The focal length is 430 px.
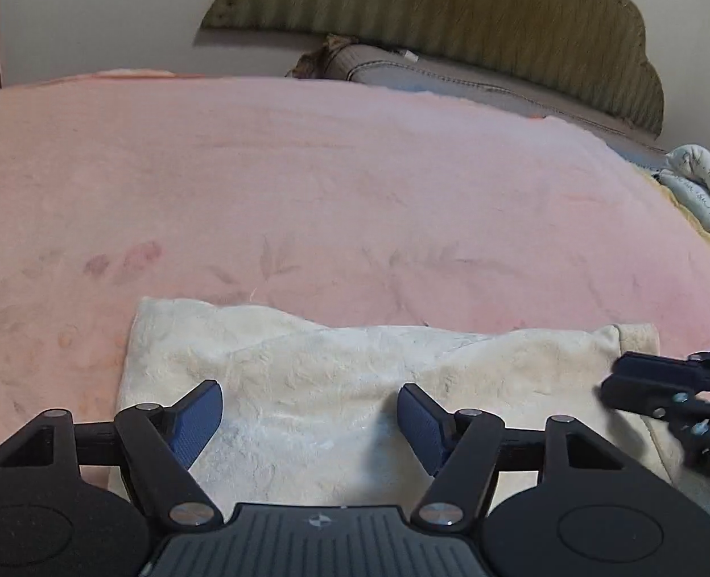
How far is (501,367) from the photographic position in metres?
0.183

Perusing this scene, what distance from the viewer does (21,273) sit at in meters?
0.185

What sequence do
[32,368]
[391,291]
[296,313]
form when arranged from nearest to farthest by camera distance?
[32,368] → [296,313] → [391,291]

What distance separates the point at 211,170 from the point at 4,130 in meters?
0.228

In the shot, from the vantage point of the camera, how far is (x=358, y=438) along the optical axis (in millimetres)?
151

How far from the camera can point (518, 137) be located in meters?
0.528

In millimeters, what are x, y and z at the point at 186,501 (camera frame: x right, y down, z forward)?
(-28, 36, 62)

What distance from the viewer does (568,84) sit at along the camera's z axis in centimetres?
141.0

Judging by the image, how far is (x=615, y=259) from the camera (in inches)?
13.19

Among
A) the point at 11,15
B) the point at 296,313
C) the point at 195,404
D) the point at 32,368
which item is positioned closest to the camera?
the point at 195,404

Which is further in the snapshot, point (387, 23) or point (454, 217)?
point (387, 23)

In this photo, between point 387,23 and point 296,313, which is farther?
point 387,23

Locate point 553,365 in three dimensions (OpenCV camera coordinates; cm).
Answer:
(9.7, 3.7, 19.0)

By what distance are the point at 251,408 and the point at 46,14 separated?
1417mm

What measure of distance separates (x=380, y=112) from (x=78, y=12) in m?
1.116

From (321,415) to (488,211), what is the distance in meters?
0.247

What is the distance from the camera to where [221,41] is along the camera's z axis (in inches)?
42.61

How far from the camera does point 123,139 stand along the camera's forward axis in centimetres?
31.2

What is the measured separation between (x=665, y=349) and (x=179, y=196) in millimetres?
372

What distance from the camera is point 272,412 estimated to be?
0.466 feet

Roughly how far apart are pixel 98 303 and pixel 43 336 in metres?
0.035

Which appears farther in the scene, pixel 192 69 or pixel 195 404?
pixel 192 69

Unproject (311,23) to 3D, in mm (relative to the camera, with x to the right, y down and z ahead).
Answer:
(-115, -796, 1098)
